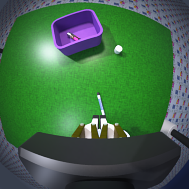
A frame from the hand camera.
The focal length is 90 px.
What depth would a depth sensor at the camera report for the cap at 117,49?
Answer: Roughly 260 millimeters
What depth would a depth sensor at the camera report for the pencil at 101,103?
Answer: Roughly 302 millimeters
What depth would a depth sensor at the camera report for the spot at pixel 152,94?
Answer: Roughly 305 millimeters
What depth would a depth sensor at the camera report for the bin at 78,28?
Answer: Roughly 273 millimeters
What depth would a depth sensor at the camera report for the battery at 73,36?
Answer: Roughly 261 millimeters
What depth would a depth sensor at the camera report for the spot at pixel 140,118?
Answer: Roughly 317 millimeters
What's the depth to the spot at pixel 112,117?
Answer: Roughly 317 millimeters
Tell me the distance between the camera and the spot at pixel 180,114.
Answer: Roughly 1012 millimeters
